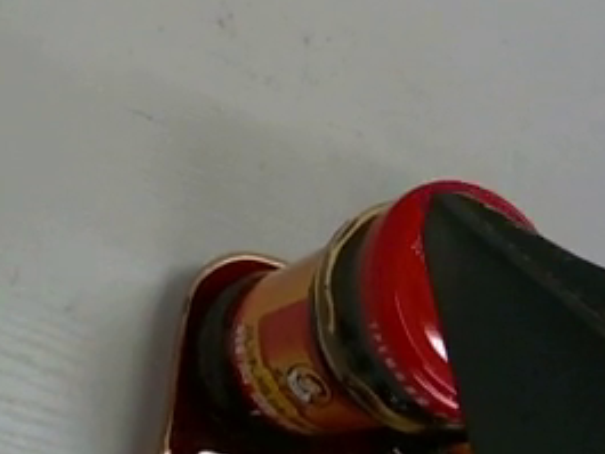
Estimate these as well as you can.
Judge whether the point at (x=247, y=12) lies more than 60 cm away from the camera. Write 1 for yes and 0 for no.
0
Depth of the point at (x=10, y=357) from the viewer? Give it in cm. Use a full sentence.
The camera sees the point at (x=10, y=357) at a depth of 31.6 cm.
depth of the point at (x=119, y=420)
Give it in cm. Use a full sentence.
The distance between the lens and the point at (x=119, y=420) is 33.1 cm.
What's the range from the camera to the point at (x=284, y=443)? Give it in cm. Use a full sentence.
The point at (x=284, y=443) appears at a camera distance of 35.4 cm.
